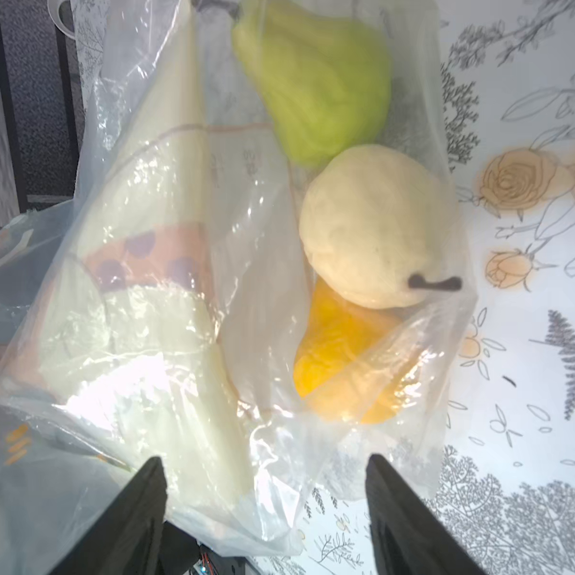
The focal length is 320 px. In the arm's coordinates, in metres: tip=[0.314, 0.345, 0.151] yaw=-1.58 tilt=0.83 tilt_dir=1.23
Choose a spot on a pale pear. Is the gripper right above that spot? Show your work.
Pale pear: pixel (373, 229)
Where the gripper would land: (434, 344)
Error right in the image ≈ -0.006 m
Error up in the image ≈ 0.064 m
Image right, in the arm's axes = (cos(yaw), sin(yaw)) = (cos(-1.58), sin(-1.58)) = (-0.009, -1.000)
Image up, in the arm's axes = (-sin(yaw), cos(yaw)) = (1.000, -0.009)
Move = error right × image right + error up × image up = -0.006 × (-0.009, -1.000) + 0.064 × (1.000, -0.009) = (0.064, 0.005) m
Target = tip + move = (0.314, 0.345) + (0.064, 0.005) = (0.378, 0.350) m
Distance to move = √(0.064² + 0.005²) = 0.064 m
Lined up (within 0.02 m)? 0.064 ≥ 0.02, so no
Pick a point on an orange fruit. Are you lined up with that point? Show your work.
Orange fruit: pixel (339, 363)
Where the gripper would land: (434, 344)
Error right in the image ≈ -0.018 m
Error up in the image ≈ 0.005 m (as if seen from straight overhead; perspective puts the point's pixel below the landing spot)
Image right, in the arm's axes = (cos(yaw), sin(yaw)) = (cos(-1.58), sin(-1.58)) = (-0.009, -1.000)
Image up, in the arm's axes = (-sin(yaw), cos(yaw)) = (1.000, -0.009)
Move = error right × image right + error up × image up = -0.018 × (-0.009, -1.000) + 0.005 × (1.000, -0.009) = (0.005, 0.018) m
Target = tip + move = (0.314, 0.345) + (0.005, 0.018) = (0.319, 0.363) m
Distance to move = √(0.005² + 0.018²) = 0.019 m
Lined up (within 0.02 m)? 0.019 < 0.02, so yes
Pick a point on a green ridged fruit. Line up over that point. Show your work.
Green ridged fruit: pixel (315, 85)
Where the gripper would land: (434, 344)
Error right in the image ≈ -0.043 m
Error up in the image ≈ 0.125 m
Image right, in the arm's axes = (cos(yaw), sin(yaw)) = (cos(-1.58), sin(-1.58)) = (-0.009, -1.000)
Image up, in the arm's axes = (-sin(yaw), cos(yaw)) = (1.000, -0.009)
Move = error right × image right + error up × image up = -0.043 × (-0.009, -1.000) + 0.125 × (1.000, -0.009) = (0.125, 0.042) m
Target = tip + move = (0.314, 0.345) + (0.125, 0.042) = (0.439, 0.387) m
Distance to move = √(0.125² + 0.042²) = 0.132 m
Lined up to begin with (within 0.02 m)? 0.132 ≥ 0.02, so no
